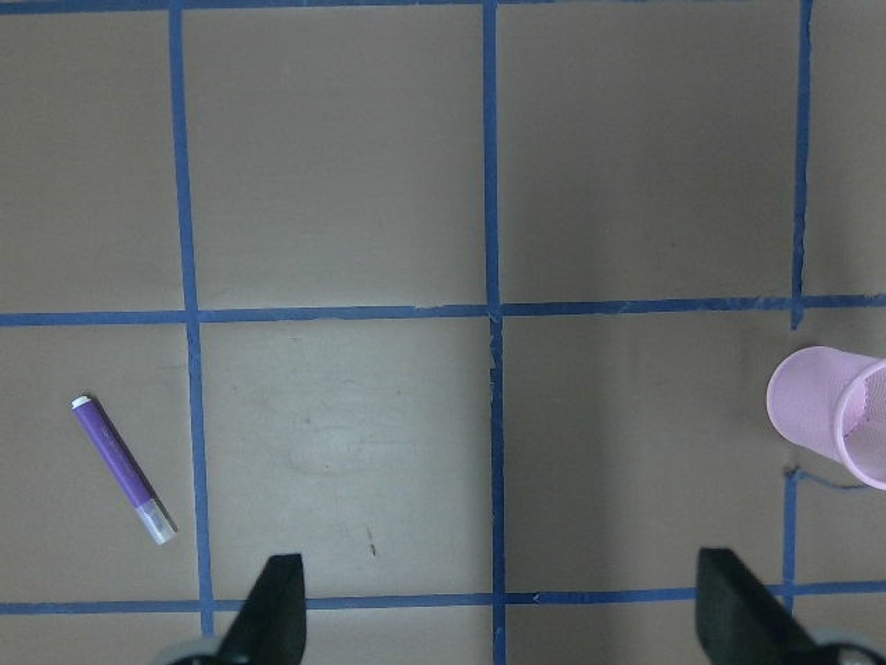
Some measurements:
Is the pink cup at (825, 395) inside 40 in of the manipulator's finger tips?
yes
